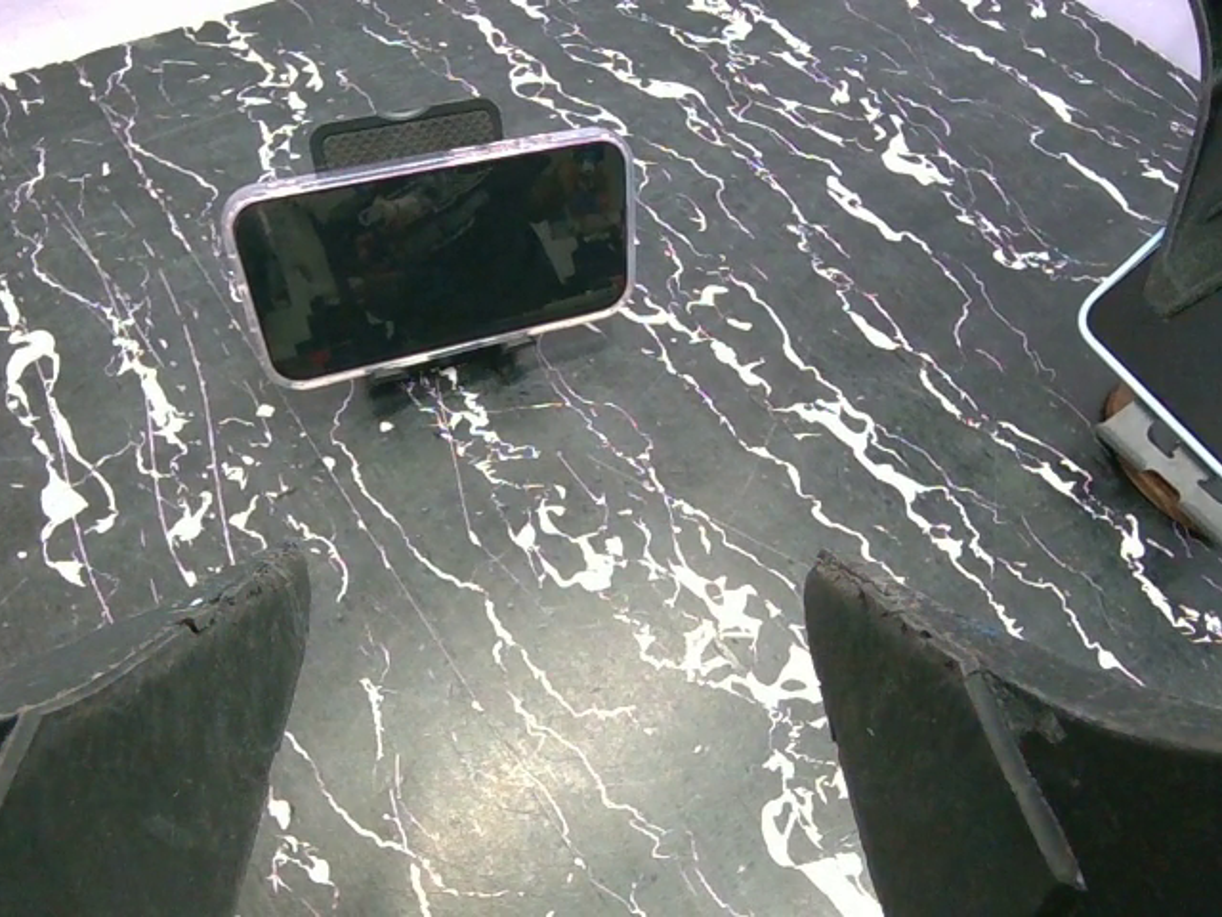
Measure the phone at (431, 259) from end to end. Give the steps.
True span ≈ 15.0 cm
Edge pixels: (239, 293), (632, 225)
Span in the image = √((632 - 239)² + (293 - 225)²) = 399 px
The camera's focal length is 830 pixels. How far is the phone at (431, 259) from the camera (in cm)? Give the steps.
Distance from the camera = focal length × true span / span in the image = 830 × 15.0 / 399 = 31.2 cm
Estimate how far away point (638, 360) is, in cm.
36.4
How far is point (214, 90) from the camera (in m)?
0.428
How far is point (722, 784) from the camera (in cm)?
27.7
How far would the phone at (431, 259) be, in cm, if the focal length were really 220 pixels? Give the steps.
Distance from the camera = focal length × true span / span in the image = 220 × 15.0 / 399 = 8.3 cm
